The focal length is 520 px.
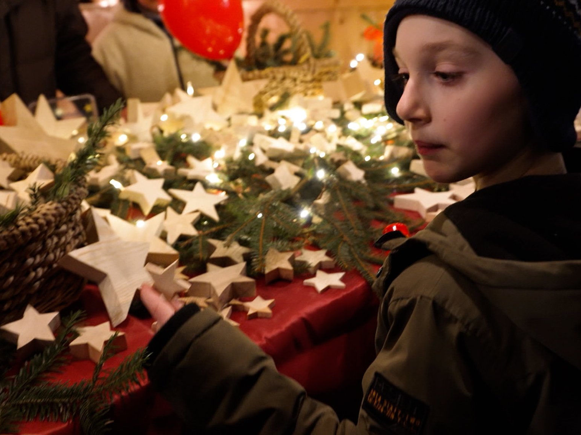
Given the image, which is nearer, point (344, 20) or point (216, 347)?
point (216, 347)

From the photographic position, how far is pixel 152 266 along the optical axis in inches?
37.8

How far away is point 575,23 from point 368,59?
222 cm

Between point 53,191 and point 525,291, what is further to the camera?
point 53,191

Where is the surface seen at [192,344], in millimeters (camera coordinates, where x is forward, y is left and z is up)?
(760, 144, -188)

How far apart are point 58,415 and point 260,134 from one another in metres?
1.10

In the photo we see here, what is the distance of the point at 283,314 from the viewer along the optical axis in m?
0.95

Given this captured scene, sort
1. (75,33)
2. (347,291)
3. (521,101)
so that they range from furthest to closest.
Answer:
(75,33)
(347,291)
(521,101)

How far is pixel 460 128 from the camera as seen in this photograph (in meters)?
0.66

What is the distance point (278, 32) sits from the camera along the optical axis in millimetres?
3494

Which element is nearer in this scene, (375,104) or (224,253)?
(224,253)

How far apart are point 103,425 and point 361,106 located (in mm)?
1722

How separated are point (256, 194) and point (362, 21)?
2642mm

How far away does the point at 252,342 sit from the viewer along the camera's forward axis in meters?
0.79

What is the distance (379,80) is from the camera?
2372 millimetres

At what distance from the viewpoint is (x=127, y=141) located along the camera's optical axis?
1610 mm

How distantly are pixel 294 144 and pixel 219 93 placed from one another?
59 cm

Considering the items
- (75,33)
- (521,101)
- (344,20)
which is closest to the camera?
(521,101)

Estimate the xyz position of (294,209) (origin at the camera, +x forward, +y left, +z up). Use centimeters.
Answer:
(125, -1, 2)

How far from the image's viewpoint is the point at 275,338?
2.95 feet

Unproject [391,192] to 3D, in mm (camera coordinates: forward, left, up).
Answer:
(1434, -276, 69)

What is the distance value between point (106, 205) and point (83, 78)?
171 centimetres

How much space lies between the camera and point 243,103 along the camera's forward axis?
2038 millimetres
